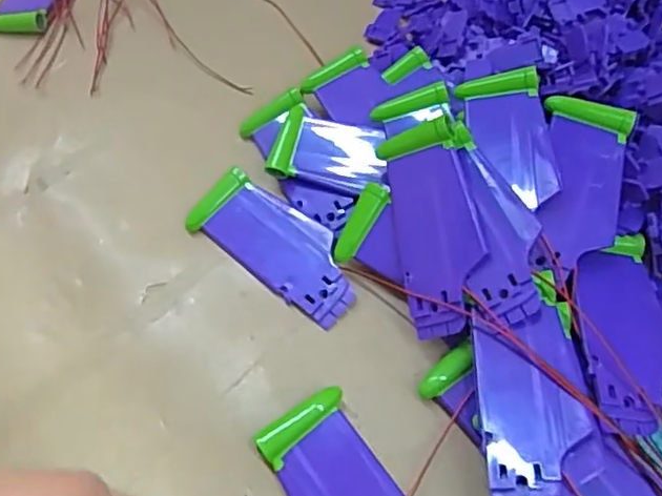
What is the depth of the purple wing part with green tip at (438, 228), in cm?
27.7
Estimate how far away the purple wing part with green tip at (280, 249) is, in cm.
31.1
